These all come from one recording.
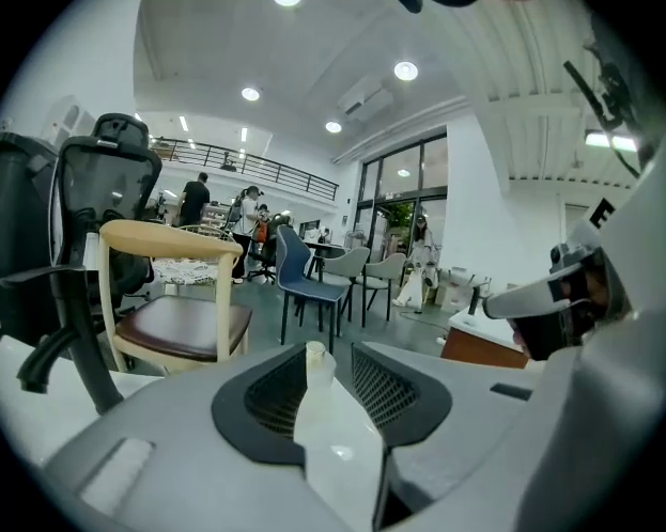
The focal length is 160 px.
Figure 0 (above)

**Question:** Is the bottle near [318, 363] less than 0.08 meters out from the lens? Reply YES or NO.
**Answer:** NO

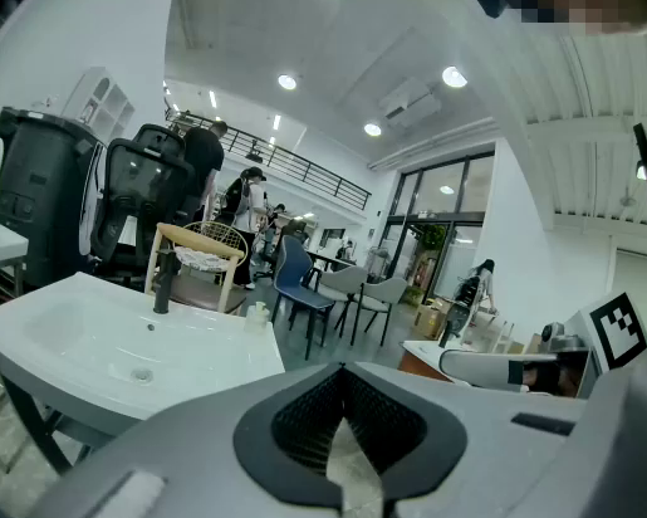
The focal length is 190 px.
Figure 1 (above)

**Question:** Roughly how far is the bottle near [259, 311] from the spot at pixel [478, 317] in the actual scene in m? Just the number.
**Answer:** 3.4

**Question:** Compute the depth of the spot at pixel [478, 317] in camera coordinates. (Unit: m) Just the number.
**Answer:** 2.5

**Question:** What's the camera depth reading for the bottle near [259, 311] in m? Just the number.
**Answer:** 0.6

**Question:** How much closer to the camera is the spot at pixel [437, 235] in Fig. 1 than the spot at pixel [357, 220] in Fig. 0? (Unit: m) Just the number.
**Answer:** 1.4

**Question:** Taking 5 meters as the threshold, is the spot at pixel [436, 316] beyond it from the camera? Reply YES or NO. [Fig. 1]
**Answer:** NO

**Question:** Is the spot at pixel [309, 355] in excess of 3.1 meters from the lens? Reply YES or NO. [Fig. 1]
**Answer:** NO

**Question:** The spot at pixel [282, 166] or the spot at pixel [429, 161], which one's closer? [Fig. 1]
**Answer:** spot at pixel [429, 161]

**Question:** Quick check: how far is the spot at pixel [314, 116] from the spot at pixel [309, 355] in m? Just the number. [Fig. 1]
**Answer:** 7.0

